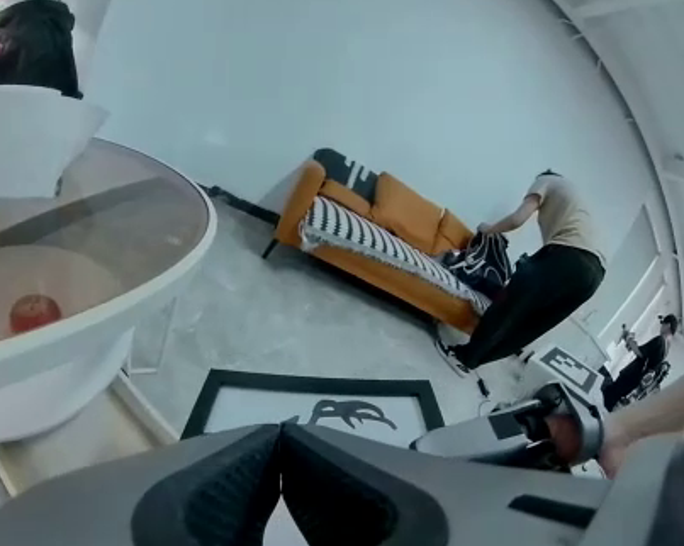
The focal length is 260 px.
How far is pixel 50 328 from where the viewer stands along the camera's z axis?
0.263 feet

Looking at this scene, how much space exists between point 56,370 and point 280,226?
111.6cm

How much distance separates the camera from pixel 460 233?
2.000 m

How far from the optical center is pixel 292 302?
115.9 cm

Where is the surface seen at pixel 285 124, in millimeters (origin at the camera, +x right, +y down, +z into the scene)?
(-338, -1013, 1609)

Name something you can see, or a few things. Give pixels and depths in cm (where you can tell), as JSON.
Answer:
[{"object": "bending person", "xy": [552, 250]}, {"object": "orange sofa", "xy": [391, 217], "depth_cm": 171.7}]

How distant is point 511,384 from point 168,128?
3175mm

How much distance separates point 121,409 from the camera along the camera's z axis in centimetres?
31.2

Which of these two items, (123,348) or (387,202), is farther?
(387,202)

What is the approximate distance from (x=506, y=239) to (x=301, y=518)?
2239 mm

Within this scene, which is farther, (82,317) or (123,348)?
(123,348)

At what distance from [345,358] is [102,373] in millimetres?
877

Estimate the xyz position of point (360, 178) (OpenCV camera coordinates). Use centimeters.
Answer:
(14.3, -65.7, 179.9)

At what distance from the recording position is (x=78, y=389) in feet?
0.711

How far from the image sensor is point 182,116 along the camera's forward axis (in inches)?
54.50

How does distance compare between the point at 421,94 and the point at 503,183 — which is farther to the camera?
the point at 503,183

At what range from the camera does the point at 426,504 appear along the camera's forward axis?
0.048 metres

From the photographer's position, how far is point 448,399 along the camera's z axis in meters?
1.237
